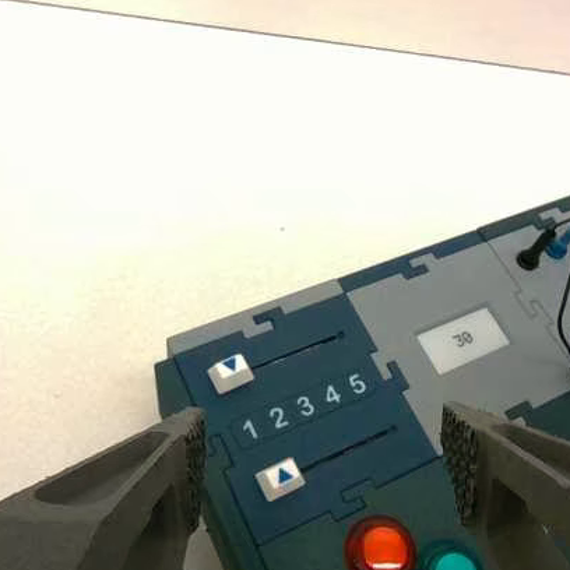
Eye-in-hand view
Q1. Tell me the move, in the camera's own directions (left/right, up/down, forward/back), that brings the coloured buttons near (x=383, y=552) to where the sliders near (x=281, y=477) is. (in millimetres) Count right and up and forward as positive. Return JSON.
A1. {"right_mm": -44, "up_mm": 32, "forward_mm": 5}

Q2. If you use the small display as a reference, is the sliders on the left or the right in the photo? Return JSON.
A2. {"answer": "left"}

Q3. On screen, is the small display positioned down or up compared with the sliders? Return JSON.
A3. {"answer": "up"}

